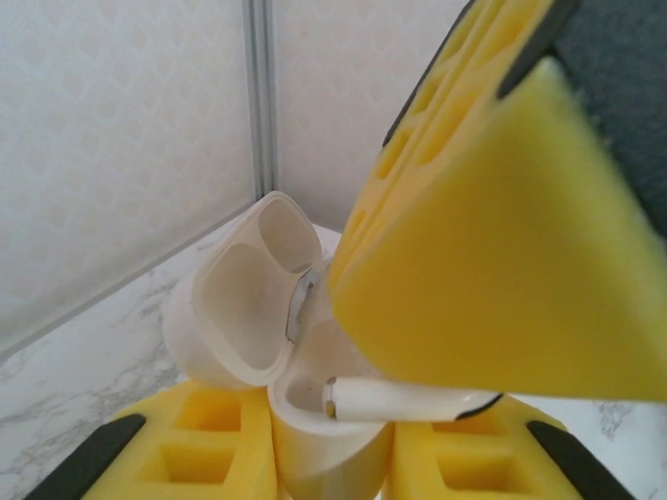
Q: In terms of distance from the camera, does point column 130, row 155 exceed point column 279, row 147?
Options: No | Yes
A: No
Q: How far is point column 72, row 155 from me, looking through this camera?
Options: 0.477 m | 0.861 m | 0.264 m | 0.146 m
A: 0.477 m
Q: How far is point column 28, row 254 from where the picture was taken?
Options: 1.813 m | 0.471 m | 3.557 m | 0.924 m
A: 0.471 m
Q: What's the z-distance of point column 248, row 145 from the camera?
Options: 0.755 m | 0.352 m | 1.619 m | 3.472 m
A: 0.755 m
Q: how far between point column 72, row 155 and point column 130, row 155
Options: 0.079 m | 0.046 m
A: 0.079 m
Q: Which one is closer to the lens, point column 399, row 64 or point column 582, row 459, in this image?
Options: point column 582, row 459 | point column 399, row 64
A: point column 582, row 459
